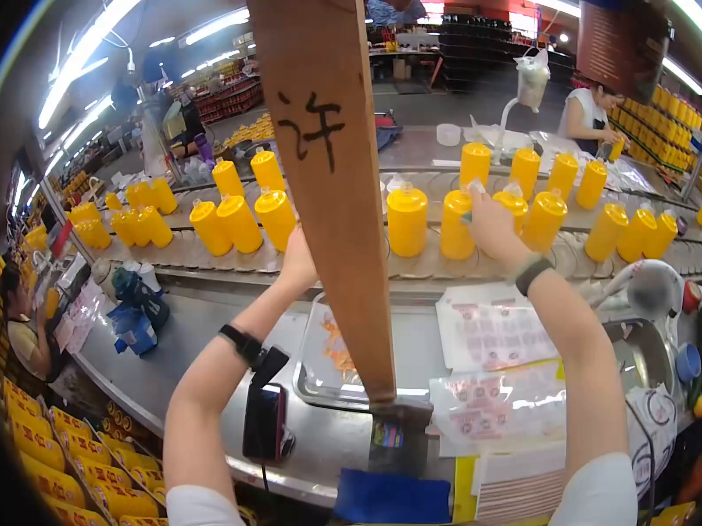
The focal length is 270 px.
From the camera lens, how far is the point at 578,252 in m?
0.57

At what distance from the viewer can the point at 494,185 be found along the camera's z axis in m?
0.82

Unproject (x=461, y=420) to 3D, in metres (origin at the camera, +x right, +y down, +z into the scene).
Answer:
(0.187, 0.282, 0.387)

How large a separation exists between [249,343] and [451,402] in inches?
13.87

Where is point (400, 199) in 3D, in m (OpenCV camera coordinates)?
(0.112, -0.147, 0.600)

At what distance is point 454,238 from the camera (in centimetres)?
58.7

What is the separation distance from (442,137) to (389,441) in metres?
1.16

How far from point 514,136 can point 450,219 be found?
103.3 centimetres

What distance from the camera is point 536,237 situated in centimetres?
54.1

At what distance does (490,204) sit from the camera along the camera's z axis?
1.463 feet

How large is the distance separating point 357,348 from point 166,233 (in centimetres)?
98.5

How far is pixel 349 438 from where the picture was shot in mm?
419

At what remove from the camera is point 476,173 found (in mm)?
690

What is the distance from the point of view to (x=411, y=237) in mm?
615

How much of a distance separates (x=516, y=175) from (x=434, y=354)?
0.58 metres

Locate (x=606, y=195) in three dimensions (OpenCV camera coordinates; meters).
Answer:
(1.069, -0.278, 0.722)

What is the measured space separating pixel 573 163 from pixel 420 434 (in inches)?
34.60

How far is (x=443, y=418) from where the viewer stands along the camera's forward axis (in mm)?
396
